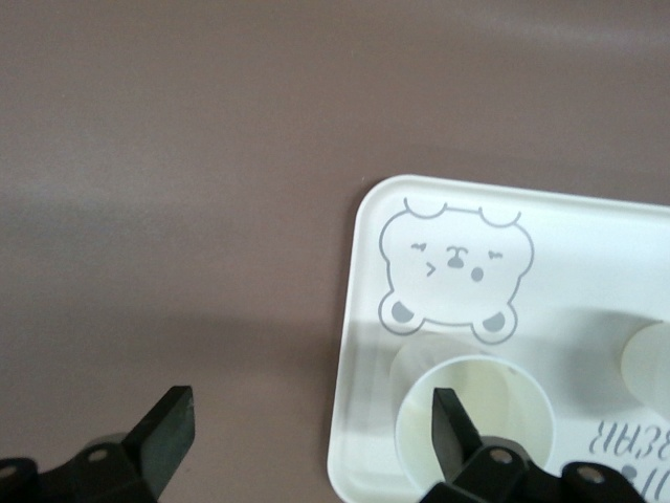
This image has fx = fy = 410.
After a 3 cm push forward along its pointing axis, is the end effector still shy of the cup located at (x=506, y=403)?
Yes.
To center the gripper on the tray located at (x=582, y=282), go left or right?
right
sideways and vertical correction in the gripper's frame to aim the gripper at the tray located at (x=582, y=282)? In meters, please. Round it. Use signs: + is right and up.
(+0.17, +0.04)
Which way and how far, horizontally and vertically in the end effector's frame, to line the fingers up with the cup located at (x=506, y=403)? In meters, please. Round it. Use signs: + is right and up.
(+0.11, -0.03)
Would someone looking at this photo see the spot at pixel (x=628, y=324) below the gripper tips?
No.
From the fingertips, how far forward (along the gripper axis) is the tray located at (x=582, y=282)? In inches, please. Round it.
4
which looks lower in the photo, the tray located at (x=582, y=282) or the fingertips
The fingertips.
